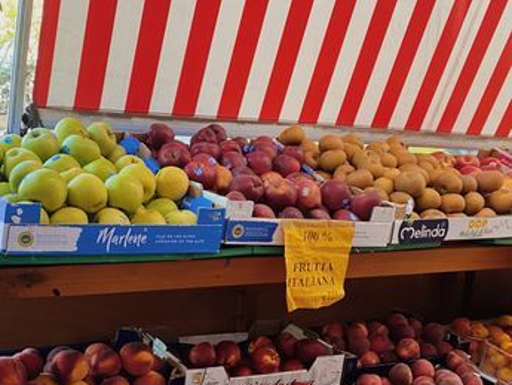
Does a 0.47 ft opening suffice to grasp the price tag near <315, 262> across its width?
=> yep
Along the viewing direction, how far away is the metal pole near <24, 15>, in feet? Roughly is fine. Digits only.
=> 6
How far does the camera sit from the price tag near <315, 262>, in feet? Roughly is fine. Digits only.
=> 5
